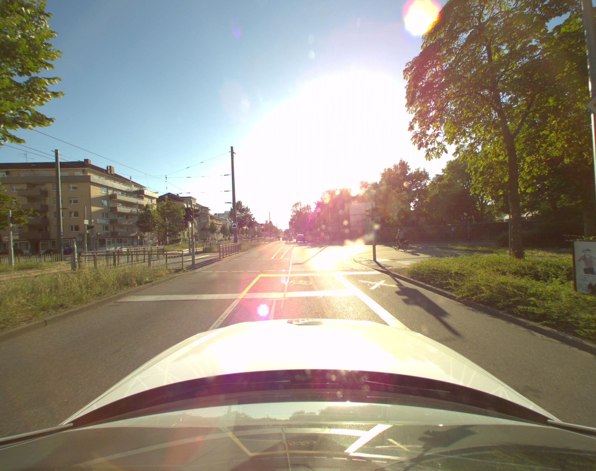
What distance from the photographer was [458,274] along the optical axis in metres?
5.90

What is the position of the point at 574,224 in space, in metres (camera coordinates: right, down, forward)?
(17.76, -0.60, 14.52)

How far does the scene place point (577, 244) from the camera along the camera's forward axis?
3.69 metres

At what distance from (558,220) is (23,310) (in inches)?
1092

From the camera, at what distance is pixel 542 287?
3863 millimetres

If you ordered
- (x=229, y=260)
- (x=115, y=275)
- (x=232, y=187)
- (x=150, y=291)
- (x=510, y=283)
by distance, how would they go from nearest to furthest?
(x=510, y=283)
(x=150, y=291)
(x=115, y=275)
(x=229, y=260)
(x=232, y=187)

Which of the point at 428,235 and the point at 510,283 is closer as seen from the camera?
the point at 510,283

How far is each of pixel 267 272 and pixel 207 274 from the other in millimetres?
2453

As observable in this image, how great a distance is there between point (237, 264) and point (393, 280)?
840cm

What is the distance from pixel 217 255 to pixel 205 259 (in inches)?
122

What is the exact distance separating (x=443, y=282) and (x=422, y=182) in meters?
55.4

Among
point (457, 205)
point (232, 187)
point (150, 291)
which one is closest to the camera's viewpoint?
point (150, 291)

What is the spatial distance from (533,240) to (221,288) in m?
21.2

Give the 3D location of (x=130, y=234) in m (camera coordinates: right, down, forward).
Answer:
(-41.33, 0.03, 53.71)

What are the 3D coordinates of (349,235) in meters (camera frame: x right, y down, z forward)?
(10.21, 0.20, 48.25)

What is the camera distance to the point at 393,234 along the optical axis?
34283 mm

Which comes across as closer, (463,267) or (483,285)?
(483,285)

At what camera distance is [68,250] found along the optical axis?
886cm

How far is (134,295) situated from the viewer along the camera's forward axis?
591 cm

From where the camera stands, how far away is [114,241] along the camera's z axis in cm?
5091

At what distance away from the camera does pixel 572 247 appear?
375 cm

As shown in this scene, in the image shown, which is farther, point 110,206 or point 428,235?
point 110,206

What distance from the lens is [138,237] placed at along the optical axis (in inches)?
1921
